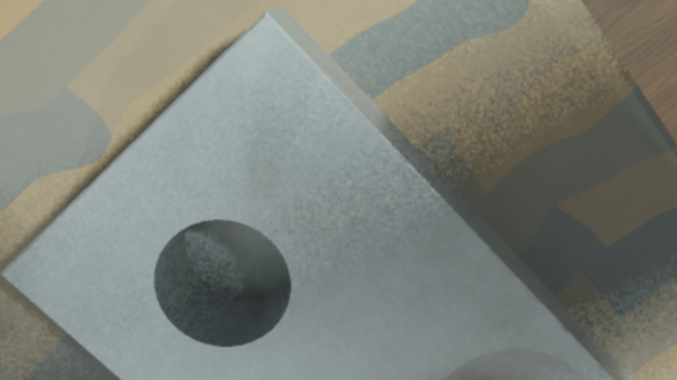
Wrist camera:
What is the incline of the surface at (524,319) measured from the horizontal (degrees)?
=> 0 degrees
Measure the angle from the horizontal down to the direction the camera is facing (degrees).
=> 74 degrees
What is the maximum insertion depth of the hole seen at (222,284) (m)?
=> 0.021 meters
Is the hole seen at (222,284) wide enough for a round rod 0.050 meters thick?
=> no
